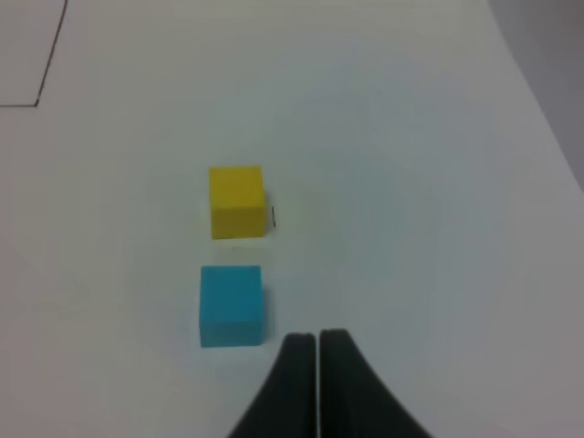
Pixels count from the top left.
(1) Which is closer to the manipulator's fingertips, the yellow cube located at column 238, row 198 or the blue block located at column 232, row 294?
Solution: blue block
